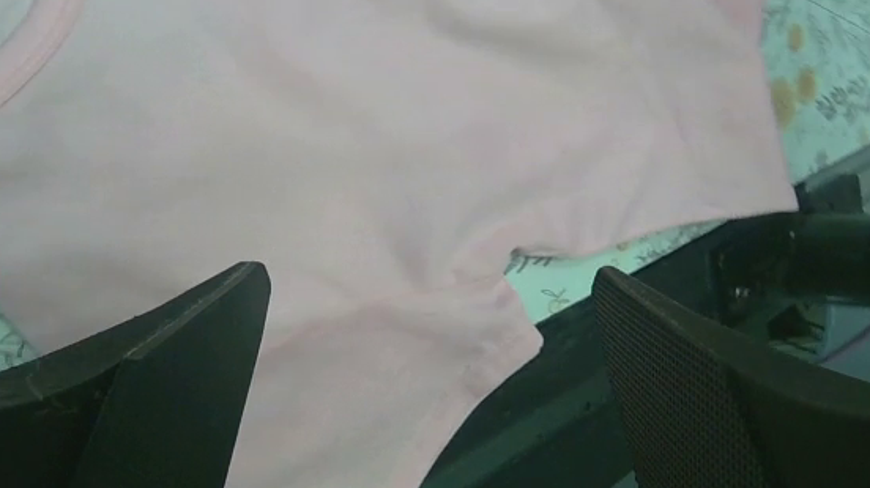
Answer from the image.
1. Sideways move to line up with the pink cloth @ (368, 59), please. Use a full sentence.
Laterally, the pink cloth lies away from the gripper tips by 2.8 cm left.
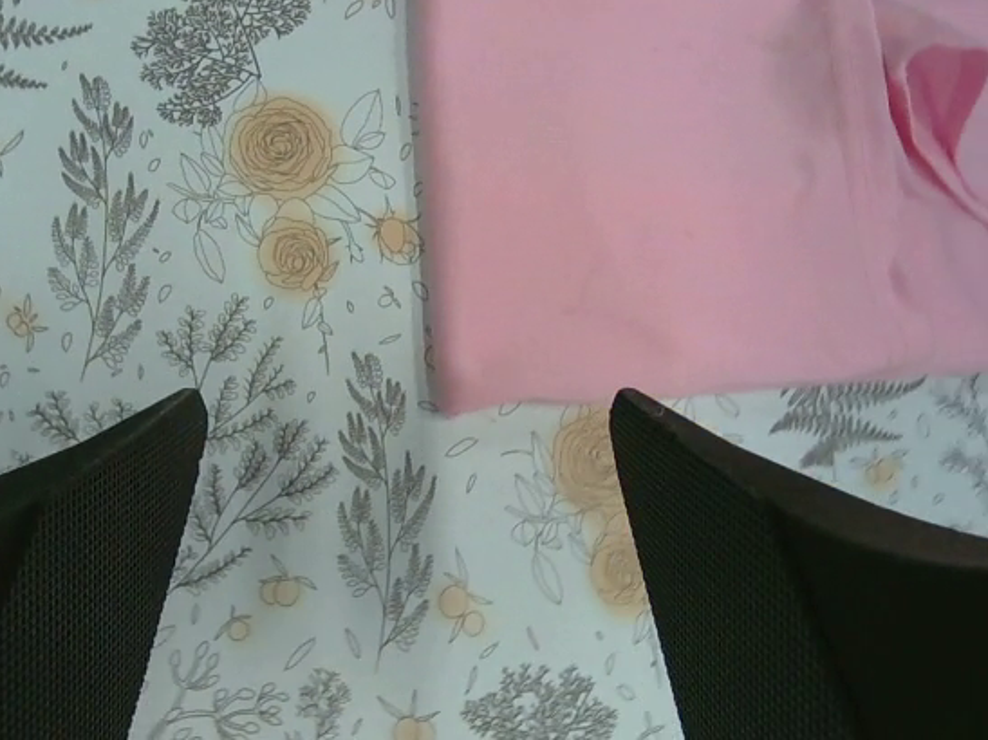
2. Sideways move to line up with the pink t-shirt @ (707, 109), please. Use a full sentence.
Laterally, the pink t-shirt lies away from the gripper tips by 12.4 cm right.
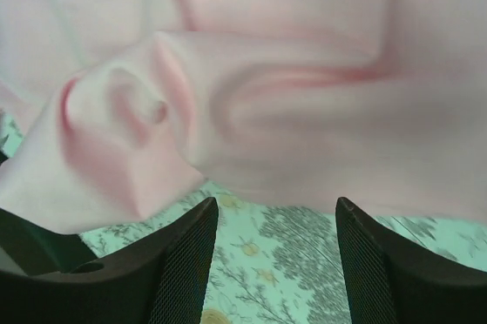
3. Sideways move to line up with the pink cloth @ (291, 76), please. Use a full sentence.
Laterally, the pink cloth lies away from the gripper tips by 0.8 cm right.
